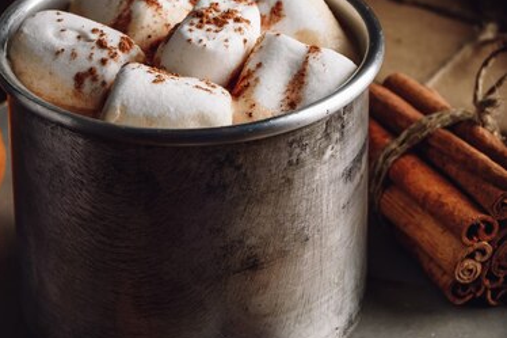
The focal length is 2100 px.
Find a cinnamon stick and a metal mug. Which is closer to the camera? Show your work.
Cinnamon stick: pixel (434, 192), depth ≈ 51.0 cm
Metal mug: pixel (190, 213), depth ≈ 45.1 cm
Compare the depths: 45.1 < 51.0
Closer to the camera: metal mug
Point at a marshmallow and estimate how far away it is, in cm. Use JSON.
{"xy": [69, 59], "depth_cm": 46.7}
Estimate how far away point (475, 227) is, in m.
0.499
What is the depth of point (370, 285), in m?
0.510
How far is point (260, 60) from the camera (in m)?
0.468
